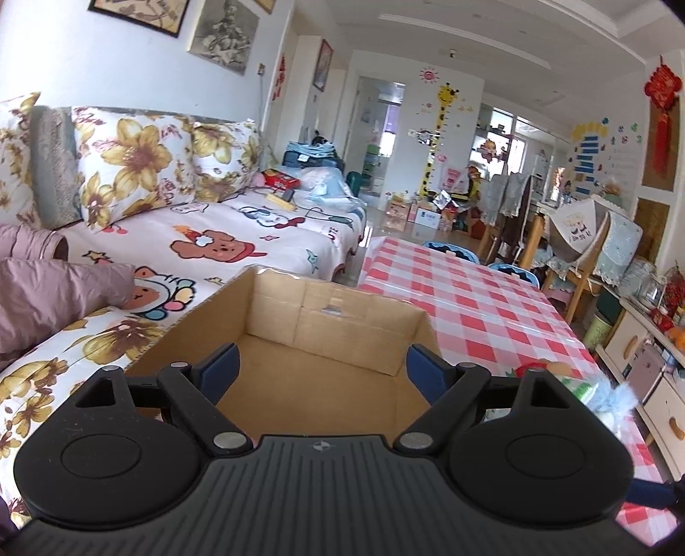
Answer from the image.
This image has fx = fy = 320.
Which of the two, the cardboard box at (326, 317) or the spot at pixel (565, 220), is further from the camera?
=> spot at pixel (565, 220)
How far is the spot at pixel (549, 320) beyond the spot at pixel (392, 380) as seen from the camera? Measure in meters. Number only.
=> 0.31
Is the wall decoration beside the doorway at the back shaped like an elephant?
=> No, it's a giraffe.
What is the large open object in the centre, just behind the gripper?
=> An open cardboard box
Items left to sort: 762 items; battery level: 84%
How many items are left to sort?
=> 762 items
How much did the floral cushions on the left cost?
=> I can't tell the price of the cushions from the photo.
